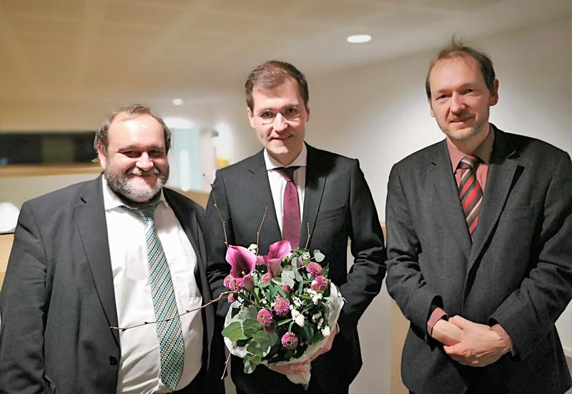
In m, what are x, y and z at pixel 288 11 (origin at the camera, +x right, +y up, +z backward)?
(0.01, 0.91, -2.32)

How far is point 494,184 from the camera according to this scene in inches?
65.0

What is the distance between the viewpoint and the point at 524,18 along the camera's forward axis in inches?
87.3

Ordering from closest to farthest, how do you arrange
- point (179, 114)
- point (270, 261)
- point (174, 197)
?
point (270, 261) < point (174, 197) < point (179, 114)

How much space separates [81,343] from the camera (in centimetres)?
163

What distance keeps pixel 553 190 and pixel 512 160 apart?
0.16 meters

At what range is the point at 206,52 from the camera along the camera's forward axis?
2396mm

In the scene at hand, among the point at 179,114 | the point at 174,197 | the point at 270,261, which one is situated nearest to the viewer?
the point at 270,261

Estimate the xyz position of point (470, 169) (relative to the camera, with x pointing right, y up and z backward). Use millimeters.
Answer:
(671, 99, -1729)

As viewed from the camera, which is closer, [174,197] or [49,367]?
[49,367]

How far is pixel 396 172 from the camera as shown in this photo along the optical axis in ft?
6.10

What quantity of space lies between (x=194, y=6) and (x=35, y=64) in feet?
2.55

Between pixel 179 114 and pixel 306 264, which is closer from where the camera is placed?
pixel 306 264

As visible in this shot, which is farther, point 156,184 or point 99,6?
point 99,6

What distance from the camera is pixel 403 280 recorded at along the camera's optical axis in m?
1.72

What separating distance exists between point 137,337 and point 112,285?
21 centimetres

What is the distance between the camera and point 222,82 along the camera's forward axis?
7.96 ft

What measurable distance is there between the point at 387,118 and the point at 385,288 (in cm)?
92

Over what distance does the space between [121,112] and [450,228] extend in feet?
4.24

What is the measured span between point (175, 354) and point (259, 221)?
0.57 m

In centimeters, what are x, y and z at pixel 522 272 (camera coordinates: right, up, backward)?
(81, -26, -162)

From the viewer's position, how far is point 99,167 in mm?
2225

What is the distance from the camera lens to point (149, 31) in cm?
225
